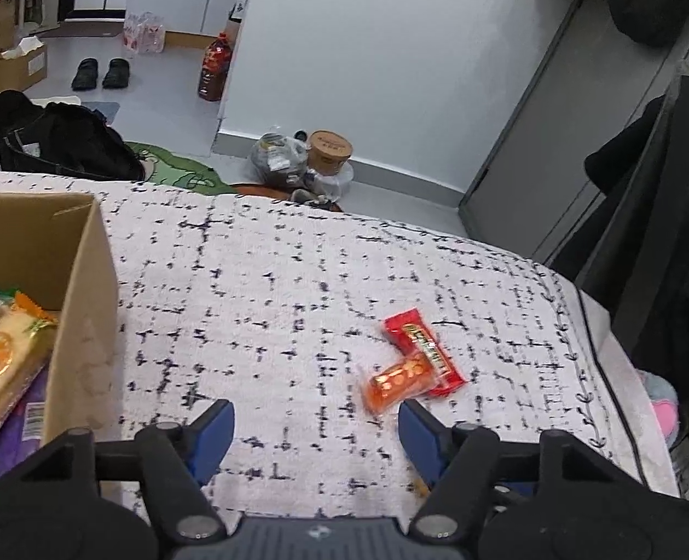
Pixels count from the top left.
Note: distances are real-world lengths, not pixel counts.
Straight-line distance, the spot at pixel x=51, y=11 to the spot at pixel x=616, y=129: 329 cm.
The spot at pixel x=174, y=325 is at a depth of 26 cm.
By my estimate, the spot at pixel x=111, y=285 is 21 cm from the camera.
